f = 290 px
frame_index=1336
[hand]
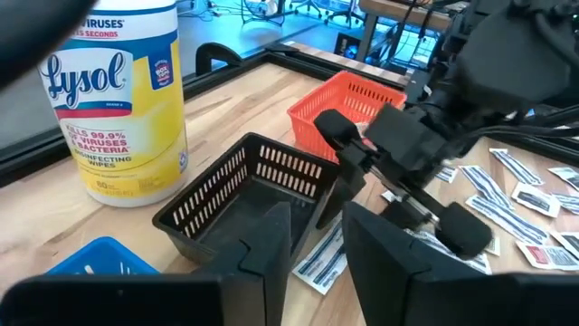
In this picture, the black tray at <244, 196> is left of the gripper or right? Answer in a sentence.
Pretty sure it's left.

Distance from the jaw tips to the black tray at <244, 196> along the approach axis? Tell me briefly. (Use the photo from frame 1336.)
0.209 metres or so.

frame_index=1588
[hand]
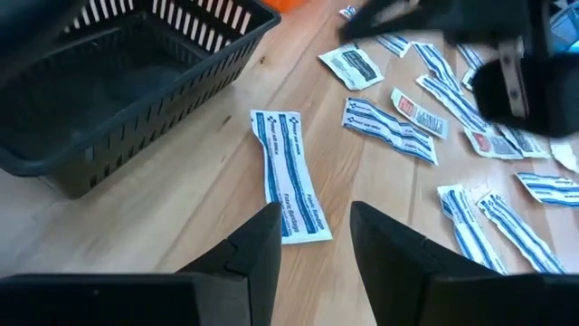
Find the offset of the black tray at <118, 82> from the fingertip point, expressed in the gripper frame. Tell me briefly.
Should be 0.119 metres left, 0.043 metres up and 0.093 metres forward.

